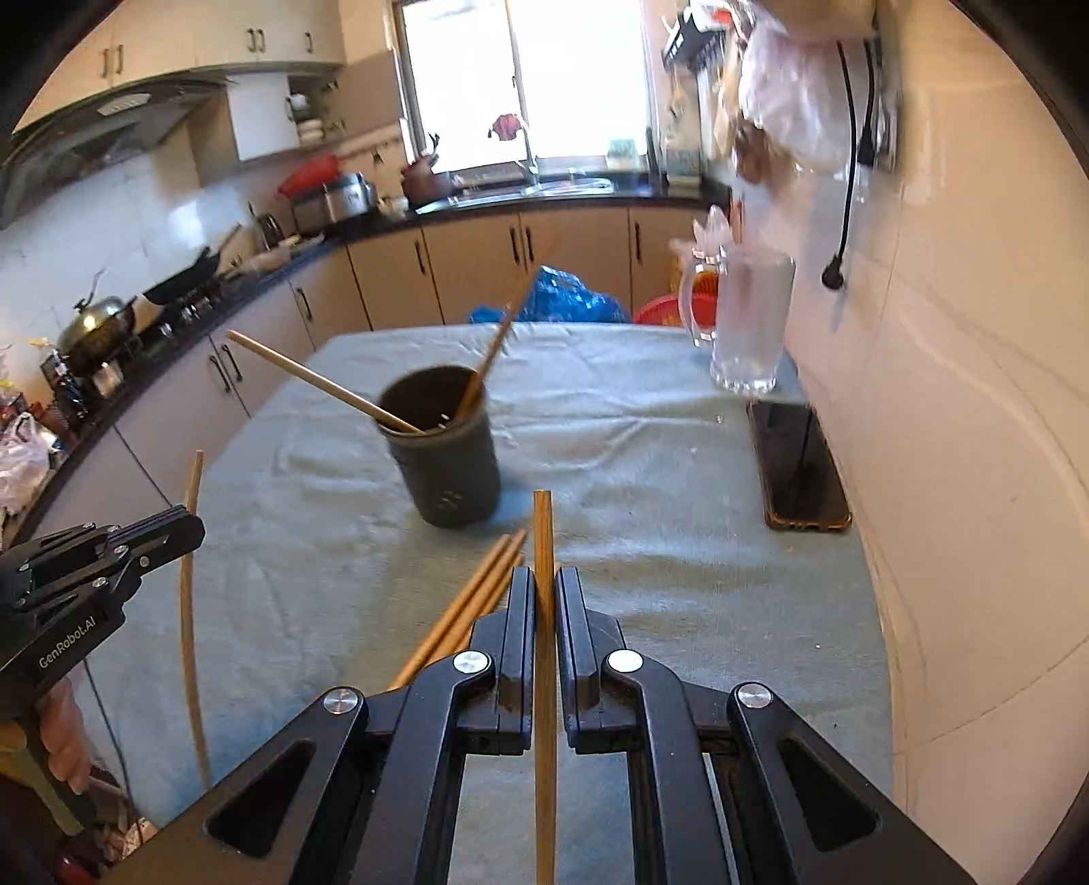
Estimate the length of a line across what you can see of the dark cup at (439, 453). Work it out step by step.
Actual size ~ 12.3 cm
Edges: (426, 369), (451, 527)
Apparent size = sqrt((451 - 426)**2 + (527 - 369)**2) = 160 px
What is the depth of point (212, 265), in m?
0.936
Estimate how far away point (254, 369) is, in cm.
106.0
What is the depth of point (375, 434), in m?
0.423
